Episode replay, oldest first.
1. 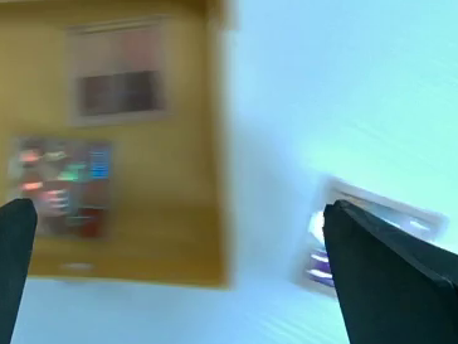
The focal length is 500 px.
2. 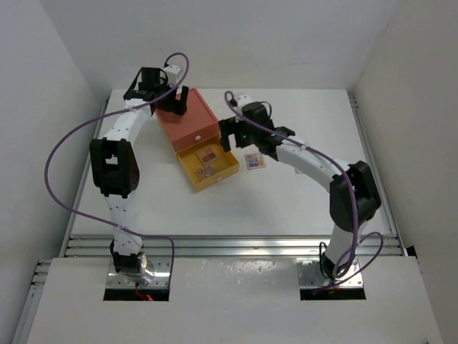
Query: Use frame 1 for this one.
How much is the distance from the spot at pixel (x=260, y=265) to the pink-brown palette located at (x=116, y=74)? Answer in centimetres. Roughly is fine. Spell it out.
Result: fifteen centimetres
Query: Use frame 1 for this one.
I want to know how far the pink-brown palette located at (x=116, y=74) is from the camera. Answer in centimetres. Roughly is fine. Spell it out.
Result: thirty-two centimetres
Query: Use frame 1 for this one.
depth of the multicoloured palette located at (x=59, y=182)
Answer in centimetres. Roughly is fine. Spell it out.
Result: thirty-two centimetres
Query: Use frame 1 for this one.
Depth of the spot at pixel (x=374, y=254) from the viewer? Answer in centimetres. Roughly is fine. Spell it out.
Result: twelve centimetres
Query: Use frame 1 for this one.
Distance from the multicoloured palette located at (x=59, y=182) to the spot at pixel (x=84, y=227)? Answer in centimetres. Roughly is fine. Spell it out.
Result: three centimetres
